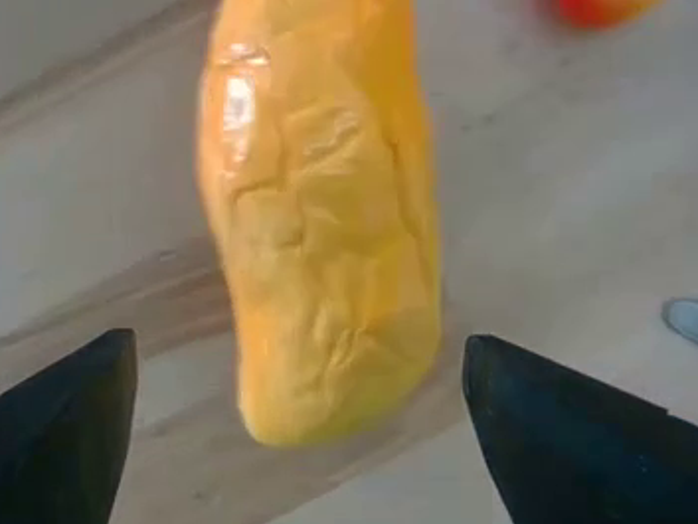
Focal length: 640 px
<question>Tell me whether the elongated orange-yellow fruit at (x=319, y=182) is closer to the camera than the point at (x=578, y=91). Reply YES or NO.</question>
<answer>YES</answer>
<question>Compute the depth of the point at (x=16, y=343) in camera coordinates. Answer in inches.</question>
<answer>About 6.6 inches from the camera.</answer>
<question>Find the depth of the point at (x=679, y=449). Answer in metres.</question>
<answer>Close to 0.073 metres.</answer>
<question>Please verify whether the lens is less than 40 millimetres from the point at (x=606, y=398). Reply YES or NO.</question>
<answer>NO</answer>
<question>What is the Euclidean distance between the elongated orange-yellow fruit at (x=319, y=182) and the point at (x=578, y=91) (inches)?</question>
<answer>Estimated: 3.9 inches.</answer>
